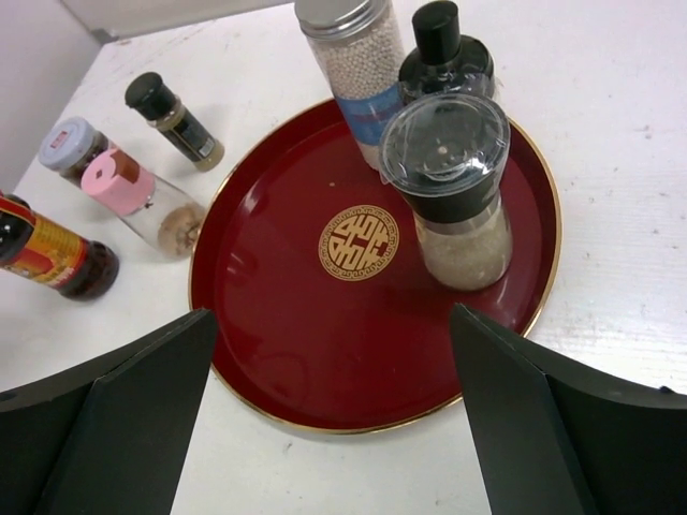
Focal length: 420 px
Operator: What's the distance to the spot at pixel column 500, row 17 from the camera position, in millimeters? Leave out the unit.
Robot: 409
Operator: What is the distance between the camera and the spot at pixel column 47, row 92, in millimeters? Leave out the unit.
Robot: 701
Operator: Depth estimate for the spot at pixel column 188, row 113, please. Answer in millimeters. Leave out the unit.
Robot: 422
